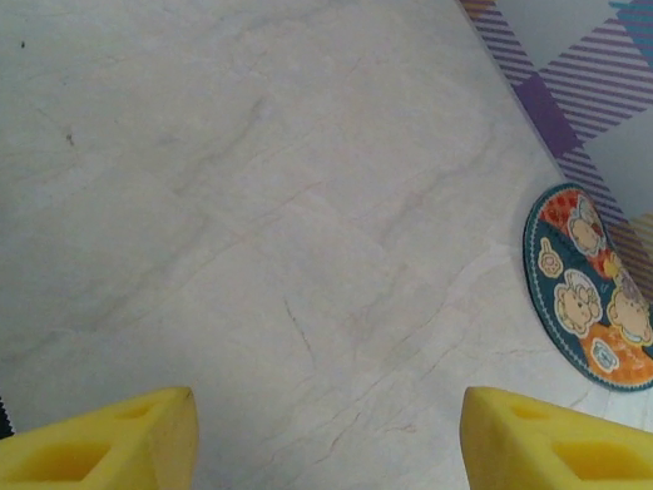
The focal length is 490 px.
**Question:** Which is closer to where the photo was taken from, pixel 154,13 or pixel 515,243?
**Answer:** pixel 154,13

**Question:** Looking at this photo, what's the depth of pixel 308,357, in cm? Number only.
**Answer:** 29.3

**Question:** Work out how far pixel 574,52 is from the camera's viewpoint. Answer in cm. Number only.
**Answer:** 46.3

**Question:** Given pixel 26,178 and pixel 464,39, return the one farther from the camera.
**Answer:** pixel 464,39

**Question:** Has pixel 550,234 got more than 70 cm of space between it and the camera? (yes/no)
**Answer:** no

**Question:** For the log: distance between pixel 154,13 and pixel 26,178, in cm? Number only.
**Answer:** 14.0

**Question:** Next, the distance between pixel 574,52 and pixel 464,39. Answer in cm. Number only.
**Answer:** 11.4

